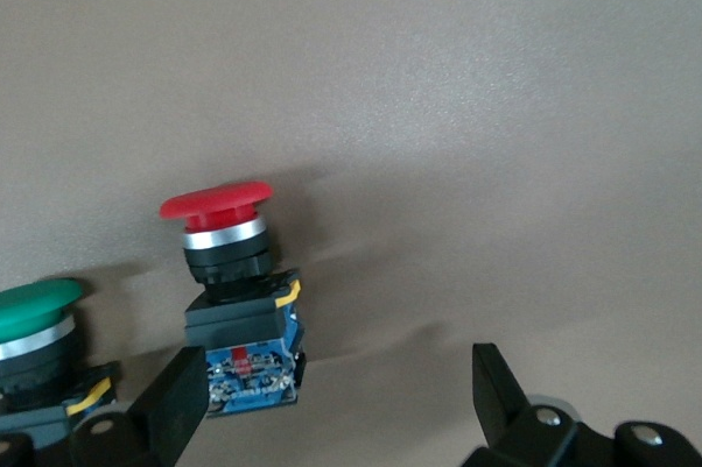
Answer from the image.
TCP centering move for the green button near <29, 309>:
4.2 inches to the left, then 0.7 inches up
